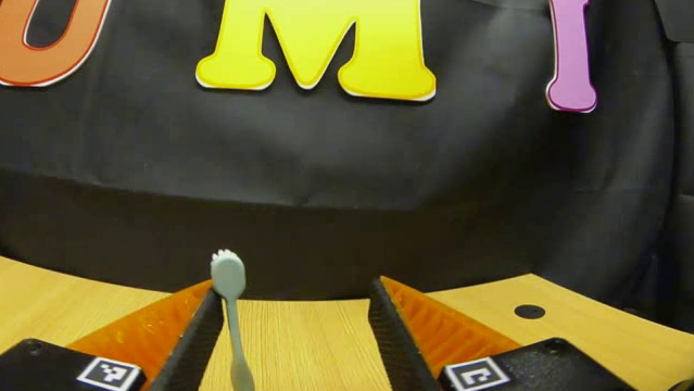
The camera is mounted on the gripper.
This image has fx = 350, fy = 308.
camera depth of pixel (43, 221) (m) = 0.355
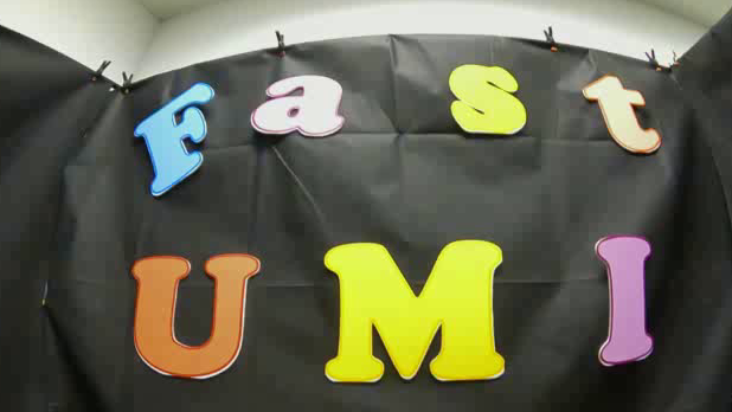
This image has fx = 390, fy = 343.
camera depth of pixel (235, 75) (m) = 0.956
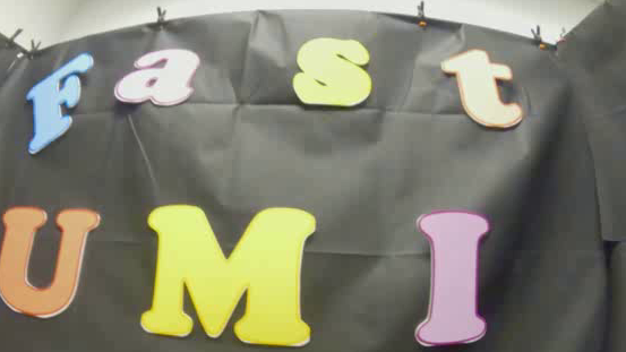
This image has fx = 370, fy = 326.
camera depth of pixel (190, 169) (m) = 0.775
